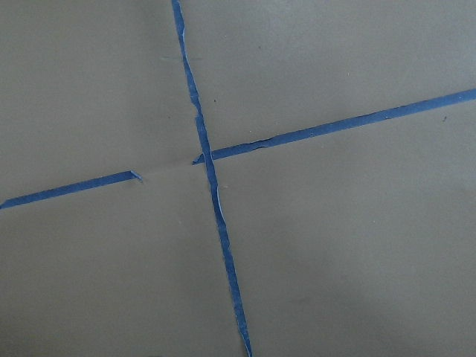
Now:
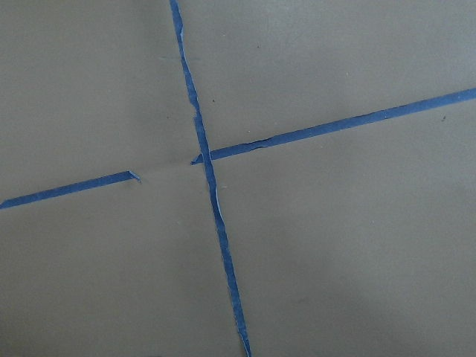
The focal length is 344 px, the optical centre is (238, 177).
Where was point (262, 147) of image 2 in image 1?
[263, 147]
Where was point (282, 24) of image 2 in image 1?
[284, 24]
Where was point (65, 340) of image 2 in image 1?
[66, 339]
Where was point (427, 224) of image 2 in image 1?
[428, 224]
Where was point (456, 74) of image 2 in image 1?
[457, 75]
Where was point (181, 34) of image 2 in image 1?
[183, 34]
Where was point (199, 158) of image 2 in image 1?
[201, 158]
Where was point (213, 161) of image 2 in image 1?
[214, 160]
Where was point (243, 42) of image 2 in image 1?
[244, 42]
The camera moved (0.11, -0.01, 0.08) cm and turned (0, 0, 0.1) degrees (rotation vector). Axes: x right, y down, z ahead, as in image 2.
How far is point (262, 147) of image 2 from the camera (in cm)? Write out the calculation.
Same point in image 1: (263, 147)
Lens distortion: small
With the camera's turn undone = (263, 147) rotated by (0, 0, -0.1) degrees = (263, 147)
Disparity in x = 263 − 262 = 1 px, too small to triangulate
Depth ≈ 36.6 cm
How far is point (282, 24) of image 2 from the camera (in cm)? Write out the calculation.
Same point in image 1: (284, 24)
Lens distortion: small
With the camera's turn undone = (284, 24) rotated by (0, 0, -0.1) degrees = (284, 24)
Disparity in x = 284 − 282 = 2 px, too small to triangulate
Depth ≈ 36.2 cm
